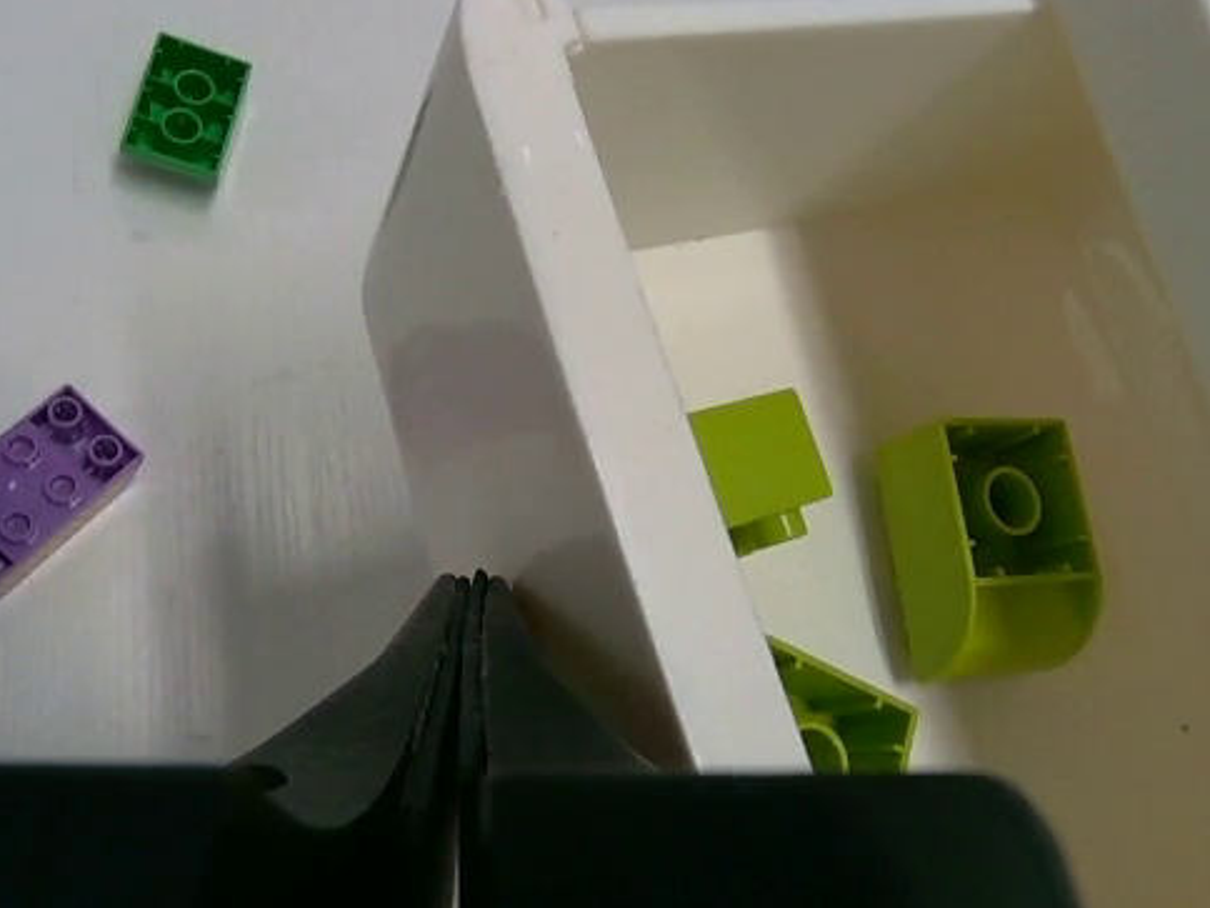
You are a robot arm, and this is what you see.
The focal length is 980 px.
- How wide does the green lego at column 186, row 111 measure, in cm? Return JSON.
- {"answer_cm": 3.2}
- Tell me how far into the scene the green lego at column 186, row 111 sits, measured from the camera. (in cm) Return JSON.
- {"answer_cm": 32.3}
